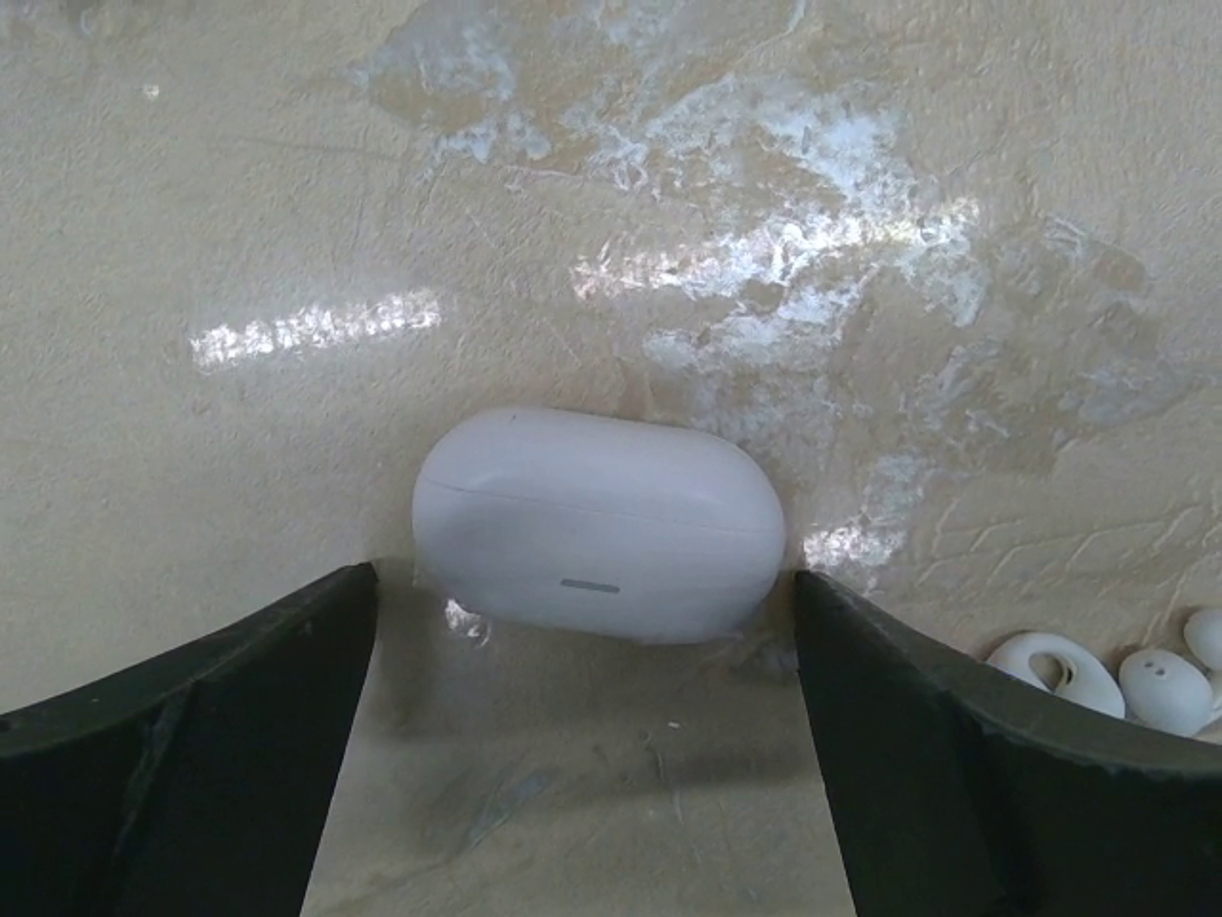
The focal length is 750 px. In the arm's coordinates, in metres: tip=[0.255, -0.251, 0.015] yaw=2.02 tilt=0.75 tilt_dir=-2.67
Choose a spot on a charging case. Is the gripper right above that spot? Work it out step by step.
Charging case: pixel (554, 516)
Spot straight below the gripper: (582, 587)
Offset right in the image ≈ -0.004 m
Offset up in the image ≈ 0.017 m
Image right, in the arm's axes = (cos(yaw), sin(yaw)) = (cos(2.02), sin(2.02)) = (-0.434, 0.901)
Image up, in the arm's axes = (-sin(yaw), cos(yaw)) = (-0.901, -0.434)
Move = offset right × image right + offset up × image up = -0.004 × (-0.434, 0.901) + 0.017 × (-0.901, -0.434) = (-0.014, -0.011) m
New position = tip + move = (0.255, -0.251) + (-0.014, -0.011) = (0.241, -0.262) m
Length of the move = √((-0.014)² + (-0.011)²) = 0.018 m
Lined up (within 0.02 m)? 0.018 < 0.02, so yes
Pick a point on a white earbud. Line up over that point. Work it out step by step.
White earbud: pixel (1089, 682)
Spot straight below the gripper: (582, 587)
Offset right in the image ≈ 0.102 m
Offset up in the image ≈ -0.019 m
Image right, in the arm's axes = (cos(yaw), sin(yaw)) = (cos(2.02), sin(2.02)) = (-0.434, 0.901)
Image up, in the arm's axes = (-sin(yaw), cos(yaw)) = (-0.901, -0.434)
Move = offset right × image right + offset up × image up = 0.102 × (-0.434, 0.901) + (-0.019) × (-0.901, -0.434) = (-0.027, 0.100) m
New position = tip + move = (0.255, -0.251) + (-0.027, 0.100) = (0.228, -0.151) m
Length of the move = √((-0.027)² + 0.100²) = 0.104 m
Lined up to begin with (within 0.02 m)? 0.104 ≥ 0.02, so no
